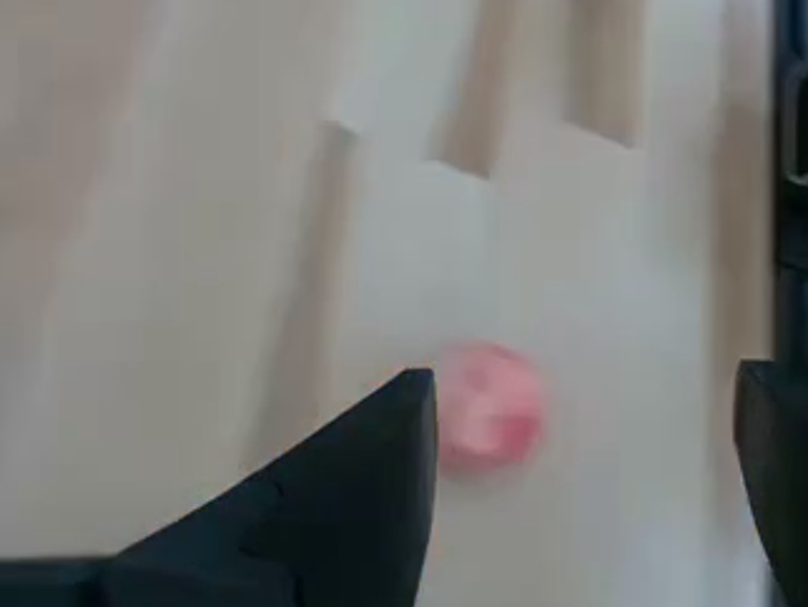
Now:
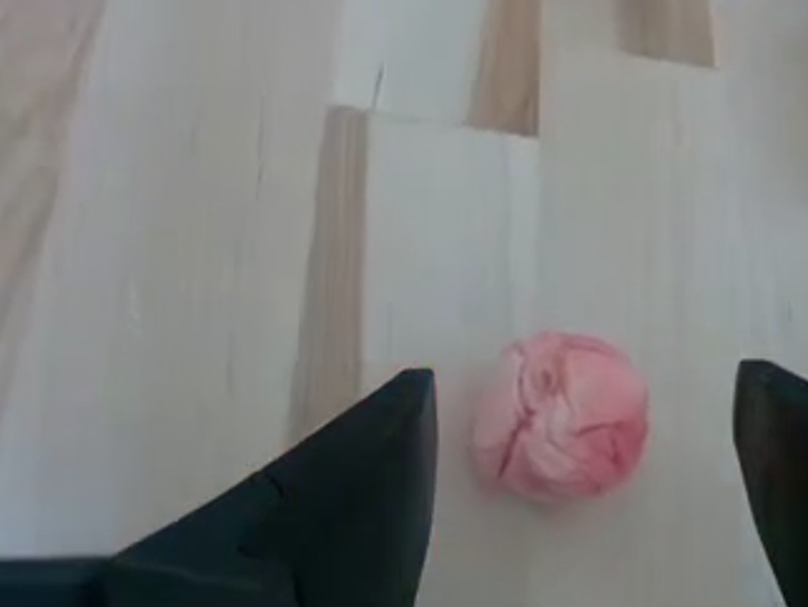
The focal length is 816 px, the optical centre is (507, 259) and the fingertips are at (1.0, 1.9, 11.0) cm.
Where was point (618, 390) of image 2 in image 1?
[528, 390]
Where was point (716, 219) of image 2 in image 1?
[615, 269]
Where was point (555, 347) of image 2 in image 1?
[485, 353]
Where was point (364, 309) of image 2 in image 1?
[337, 307]
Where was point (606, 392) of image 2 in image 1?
[518, 391]
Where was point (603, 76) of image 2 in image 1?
[548, 139]
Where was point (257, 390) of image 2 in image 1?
[237, 374]
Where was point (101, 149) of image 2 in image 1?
[133, 132]
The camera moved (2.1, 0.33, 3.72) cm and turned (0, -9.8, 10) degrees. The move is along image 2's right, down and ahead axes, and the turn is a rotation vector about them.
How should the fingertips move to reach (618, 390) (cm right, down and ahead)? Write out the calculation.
In image 1: (528, 390)
Lens distortion: small
Corrected for the turn = (528, 390) rotated by (0, 9.8, -10) degrees = (692, 375)
Parallax in x = 692 - 618 = 74 px
Pixels from centre = 692 - 507 = 185 px
Depth = (focal length * move right - pixels from centre * move ahead) / parallax = (816 * 2.1 - 185 * 3.72) / 74 = (1713.6 - 688.2) / 74 = 1025.4 / 74 = 13.9 cm
Right of the camera = (x - centre x) * depth / focal length = (618 - 507) * 13.9 / 816 = 1.9 cm
Down from the camera = (y - centre y) * depth / focal length = (390 - 259) * 13.9 / 816 = 2.2 cm
Offset = (right, down, depth) - fingertips = (1.9, 2.2, 13.9) - (1.0, 1.9, 11.0) = (0.9, 0.3, 2.9) cm
Is that point where the fingertips would close? no
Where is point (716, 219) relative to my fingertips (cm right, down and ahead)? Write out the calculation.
In image 1: (615, 269)
Lens distortion: small
Corrected for the turn = (615, 269) rotated by (0, 9.8, -10) degrees = (761, 237)
Parallax in x = 761 - 716 = 45 px
Pixels from centre = 761 - 507 = 254 px
Depth = (focal length * move right - pixels from centre * move ahead) / parallax = (816 * 2.1 - 254 * 3.72) / 45 = (1713.6 - 944.88) / 45 = 768.72 / 45 = 17.1 cm
Right of the camera = (x - centre x) * depth / focal length = (716 - 507) * 17.1 / 816 = 4.4 cm
Down from the camera = (y - centre y) * depth / focal length = (219 - 259) * 17.1 / 816 = -0.8 cm
Offset = (right, down, depth) - fingertips = (4.4, -0.8, 17.1) - (1.0, 1.9, 11.0) = (3.4, -2.7, 6.1) cm
Is that point where the fingertips would close? no
